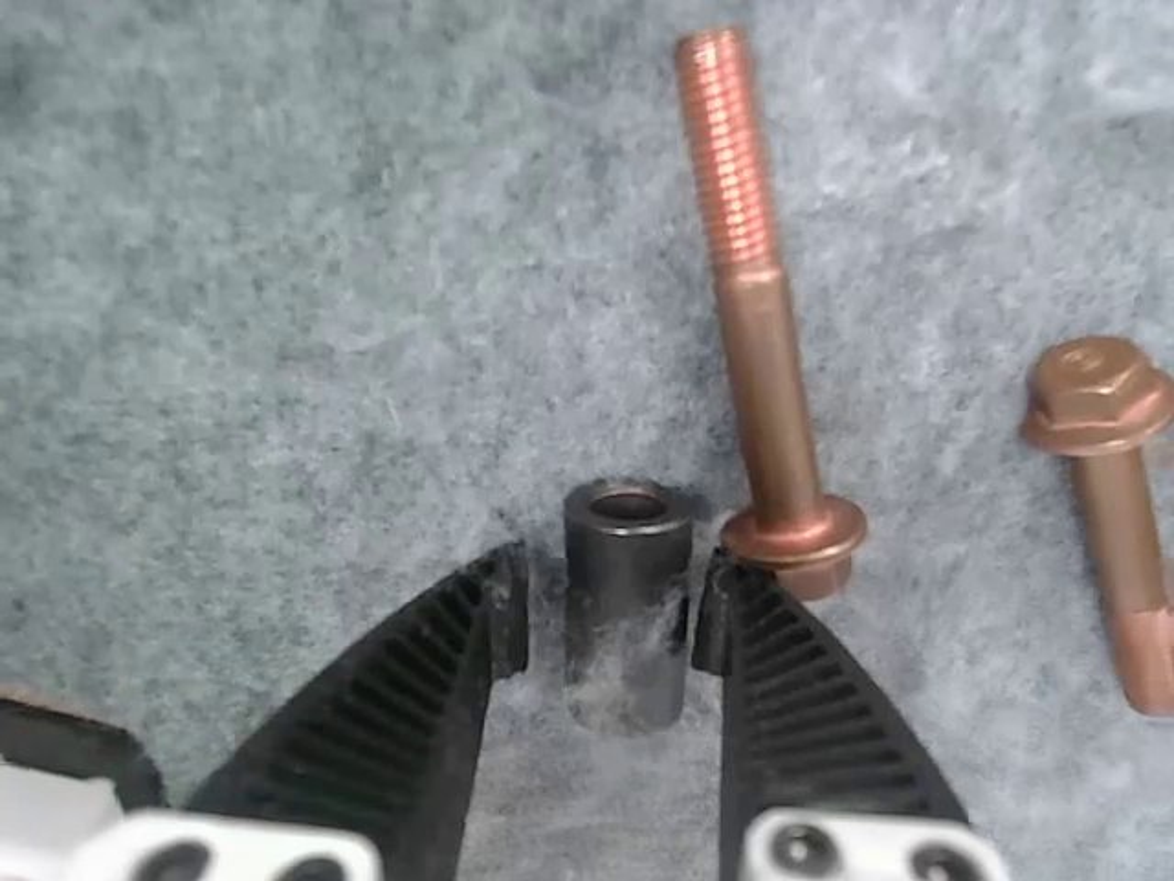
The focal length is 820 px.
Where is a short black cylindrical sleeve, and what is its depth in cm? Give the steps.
Pixel: (628, 595)
Endpoints: (630, 479), (630, 735)
Apparent size = 735 - 479 = 256 px
True size: about 3.7 cm
Depth = focal length * true size / apparent size = 820 * 3.7 / 256 = 11.9 cm
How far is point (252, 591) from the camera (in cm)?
12.6
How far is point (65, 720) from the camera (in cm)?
12.7
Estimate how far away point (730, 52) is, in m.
0.108
